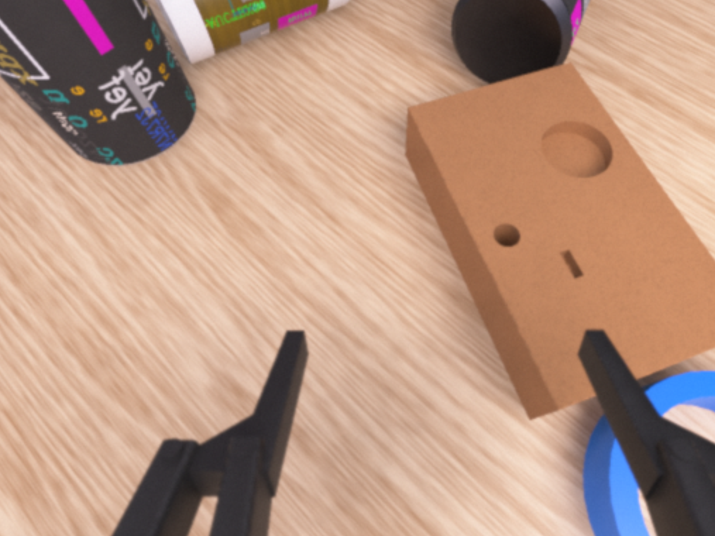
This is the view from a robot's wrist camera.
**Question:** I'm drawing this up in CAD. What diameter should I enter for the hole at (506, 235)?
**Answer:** 1.1 centimetres

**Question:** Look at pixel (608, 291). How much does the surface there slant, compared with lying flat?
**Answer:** 0°

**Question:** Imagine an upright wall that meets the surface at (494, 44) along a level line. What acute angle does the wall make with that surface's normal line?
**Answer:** 90°

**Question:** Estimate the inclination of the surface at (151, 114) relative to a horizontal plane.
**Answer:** 90°

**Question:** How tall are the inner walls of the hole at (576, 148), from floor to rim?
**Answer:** 0.8 centimetres

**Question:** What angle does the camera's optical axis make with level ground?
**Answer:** 65°

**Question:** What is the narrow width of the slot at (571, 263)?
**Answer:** 0.4 centimetres

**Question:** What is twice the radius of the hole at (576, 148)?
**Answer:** 3.3 centimetres

